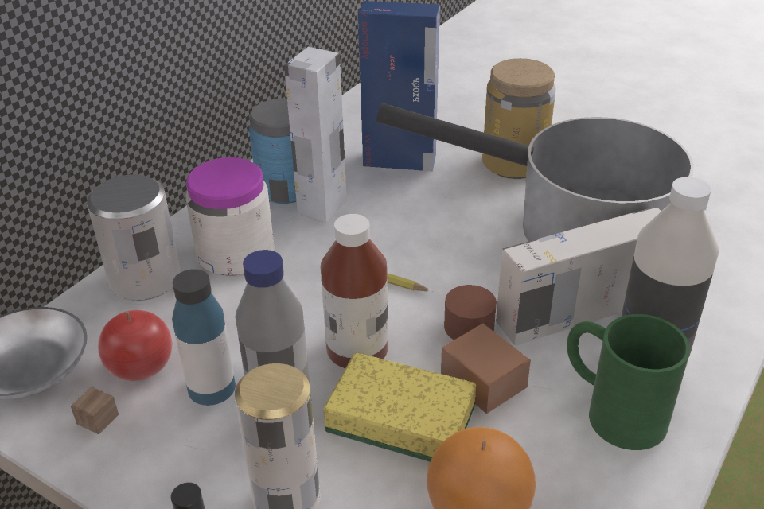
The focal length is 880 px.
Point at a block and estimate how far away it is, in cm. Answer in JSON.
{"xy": [95, 410], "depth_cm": 74.5}
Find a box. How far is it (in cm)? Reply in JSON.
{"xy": [398, 79], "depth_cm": 100.9}
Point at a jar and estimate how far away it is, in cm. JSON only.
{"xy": [228, 213], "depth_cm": 87.1}
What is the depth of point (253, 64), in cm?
122.6
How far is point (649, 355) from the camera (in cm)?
75.1
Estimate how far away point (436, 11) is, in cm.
96.7
